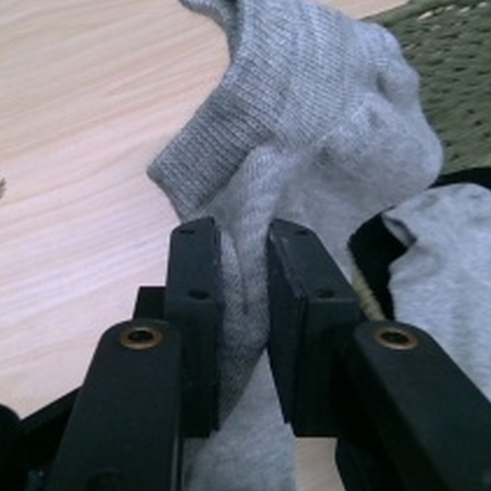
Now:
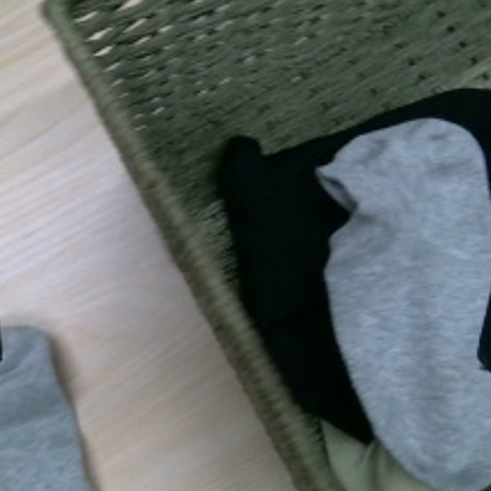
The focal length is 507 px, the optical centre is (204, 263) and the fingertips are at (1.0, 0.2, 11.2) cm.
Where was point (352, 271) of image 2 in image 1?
[412, 286]
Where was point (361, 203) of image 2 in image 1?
[418, 239]
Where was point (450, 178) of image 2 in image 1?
[483, 227]
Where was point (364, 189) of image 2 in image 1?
[420, 229]
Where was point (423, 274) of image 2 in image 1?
[464, 295]
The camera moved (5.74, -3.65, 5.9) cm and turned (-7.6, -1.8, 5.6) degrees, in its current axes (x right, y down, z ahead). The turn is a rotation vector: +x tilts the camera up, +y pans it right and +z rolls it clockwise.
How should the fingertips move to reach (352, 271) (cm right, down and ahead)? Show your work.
Same point in image 1: (412, 286)
Lens distortion: small
With the camera's turn undone = (412, 286) rotated by (7.6, 1.8, -5.6) degrees = (430, 197)
Disparity in x = 430 - 352 = 78 px
Pixels from centre = 430 - 204 = 226 px
Depth = (focal length * move right - pixels from centre * move ahead) / disparity = (507 * 5.74 - 226 * 5.9) / 78 = (2910.18 - 1333.4) / 78 = 1576.78 / 78 = 20.2 cm
Right of the camera = (x - centre x) * depth / focal length = (352 - 204) * 20.2 / 507 = 5.9 cm
Down from the camera = (y - centre y) * depth / focal length = (271 - 263) * 20.2 / 507 = 0.3 cm
Offset = (right, down, depth) - fingertips = (5.9, 0.3, 20.2) - (1.0, 0.2, 11.2) = (4.9, 0.1, 9.0) cm
Between the fingers? no
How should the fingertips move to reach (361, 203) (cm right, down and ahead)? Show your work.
Same point in image 1: (418, 239)
Lens distortion: small
With the camera's turn undone = (418, 239) rotated by (7.6, 1.8, -5.6) degrees = (434, 148)
Disparity in x = 434 - 361 = 73 px
Pixels from centre = 434 - 204 = 230 px
Depth = (focal length * move right - pixels from centre * move ahead) / disparity = (507 * 5.74 - 230 * 5.9) / 73 = (2910.18 - 1357) / 73 = 1553.18 / 73 = 21.3 cm
Right of the camera = (x - centre x) * depth / focal length = (361 - 204) * 21.3 / 507 = 6.6 cm
Down from the camera = (y - centre y) * depth / focal length = (203 - 263) * 21.3 / 507 = -2.5 cm
Offset = (right, down, depth) - fingertips = (6.6, -2.5, 21.3) - (1.0, 0.2, 11.2) = (5.6, -2.7, 10.1) cm
Between the fingers? no
